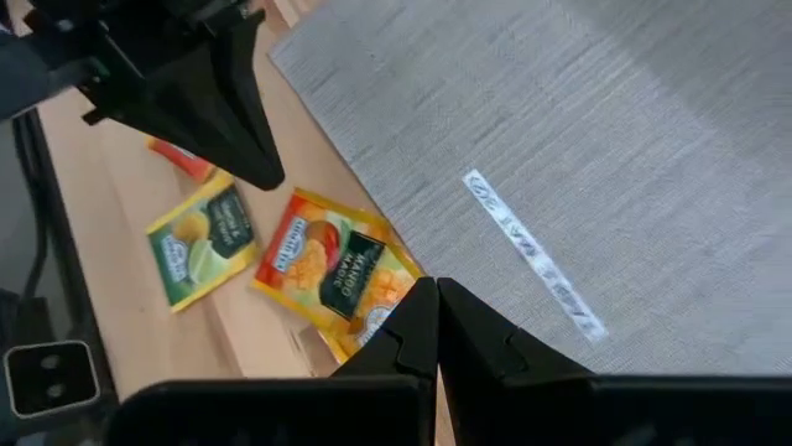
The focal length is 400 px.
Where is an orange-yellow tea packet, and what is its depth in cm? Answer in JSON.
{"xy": [334, 273], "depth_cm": 21.6}
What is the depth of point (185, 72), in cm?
15.2
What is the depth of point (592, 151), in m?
0.19
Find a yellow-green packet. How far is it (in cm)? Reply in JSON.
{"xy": [202, 240], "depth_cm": 25.9}
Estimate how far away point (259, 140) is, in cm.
19.0
